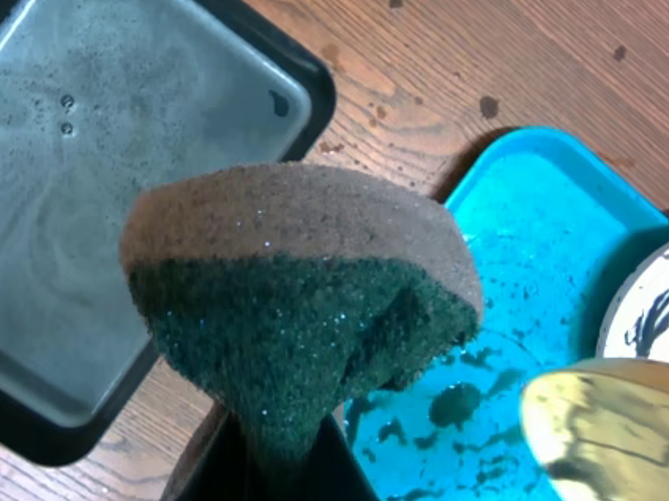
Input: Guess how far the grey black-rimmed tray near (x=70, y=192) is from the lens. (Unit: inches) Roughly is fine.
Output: 11 in.
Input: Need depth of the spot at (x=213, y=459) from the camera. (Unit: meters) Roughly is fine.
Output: 0.07 m.
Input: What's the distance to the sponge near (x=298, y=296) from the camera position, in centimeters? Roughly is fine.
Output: 7 cm.
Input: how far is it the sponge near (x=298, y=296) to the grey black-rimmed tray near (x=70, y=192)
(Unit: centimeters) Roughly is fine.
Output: 26 cm.
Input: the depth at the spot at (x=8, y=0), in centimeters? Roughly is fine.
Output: 25 cm.
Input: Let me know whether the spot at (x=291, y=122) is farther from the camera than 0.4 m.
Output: No.
